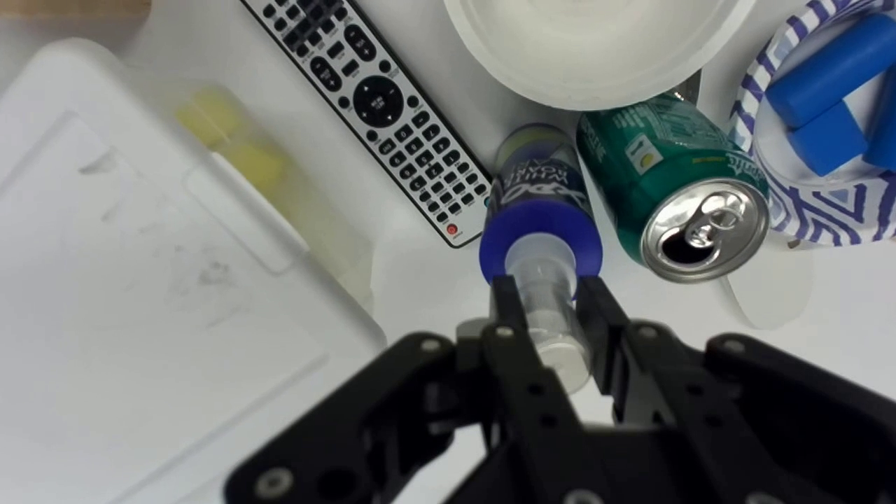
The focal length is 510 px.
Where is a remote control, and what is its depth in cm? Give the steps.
Pixel: (378, 106)
Endpoints: (349, 126), (409, 75)
Size in the image = sqrt((409 - 349)**2 + (126 - 75)**2) = 79 px
Real size ~ 4.7 cm
Distance from the camera = focal length * real size / size in the image = 510 * 4.7 / 79 = 30.3 cm
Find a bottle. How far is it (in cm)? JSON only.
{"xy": [538, 211], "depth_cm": 20.4}
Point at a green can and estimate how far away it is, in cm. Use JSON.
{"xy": [672, 182], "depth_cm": 21.2}
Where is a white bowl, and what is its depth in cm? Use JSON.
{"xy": [603, 56], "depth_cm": 27.6}
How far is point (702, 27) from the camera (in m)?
0.245
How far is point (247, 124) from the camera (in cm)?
32.2
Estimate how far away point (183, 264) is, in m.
0.241
